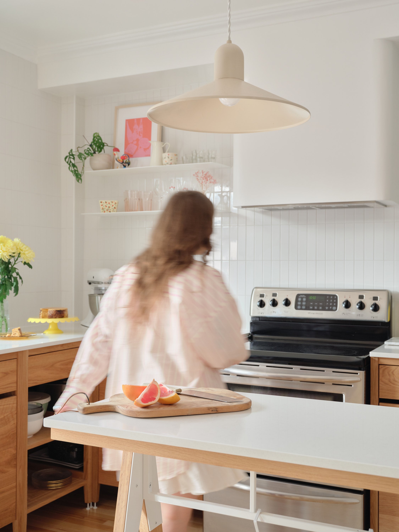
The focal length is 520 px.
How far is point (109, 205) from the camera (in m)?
3.248
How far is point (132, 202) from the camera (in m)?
3.201
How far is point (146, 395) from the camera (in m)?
1.172
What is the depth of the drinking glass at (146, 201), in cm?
317.2
